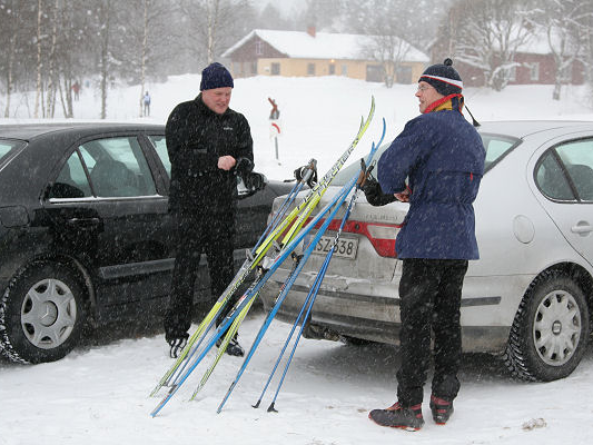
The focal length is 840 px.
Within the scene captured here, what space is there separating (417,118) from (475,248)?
70 cm

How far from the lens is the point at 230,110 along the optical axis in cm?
553

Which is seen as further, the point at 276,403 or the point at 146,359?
the point at 146,359

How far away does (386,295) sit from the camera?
14.4ft

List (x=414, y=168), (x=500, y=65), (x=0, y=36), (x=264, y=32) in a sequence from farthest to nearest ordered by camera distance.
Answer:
(x=264, y=32) → (x=500, y=65) → (x=0, y=36) → (x=414, y=168)

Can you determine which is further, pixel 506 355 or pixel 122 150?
pixel 122 150

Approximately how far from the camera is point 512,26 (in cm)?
5787

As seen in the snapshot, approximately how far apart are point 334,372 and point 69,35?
1545 inches

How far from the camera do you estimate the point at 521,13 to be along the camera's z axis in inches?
2166

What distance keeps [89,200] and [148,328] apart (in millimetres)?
1283

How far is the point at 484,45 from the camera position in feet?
186

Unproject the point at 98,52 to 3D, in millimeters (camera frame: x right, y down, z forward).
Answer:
(-16382, -14037, 69384)

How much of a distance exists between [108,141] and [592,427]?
3680mm

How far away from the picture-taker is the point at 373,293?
4.45 m

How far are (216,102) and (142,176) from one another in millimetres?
1011

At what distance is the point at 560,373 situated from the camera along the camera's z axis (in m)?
4.86

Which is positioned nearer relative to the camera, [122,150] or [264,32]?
[122,150]

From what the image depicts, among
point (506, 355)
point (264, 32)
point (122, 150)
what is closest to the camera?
point (506, 355)

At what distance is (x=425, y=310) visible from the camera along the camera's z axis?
4.08 m

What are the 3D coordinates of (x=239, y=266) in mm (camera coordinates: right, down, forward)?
(-434, 336, 6394)

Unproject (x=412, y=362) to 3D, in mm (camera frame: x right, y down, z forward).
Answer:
(565, 682, 4070)

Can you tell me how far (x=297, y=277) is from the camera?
488 cm

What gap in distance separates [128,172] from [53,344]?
136 cm
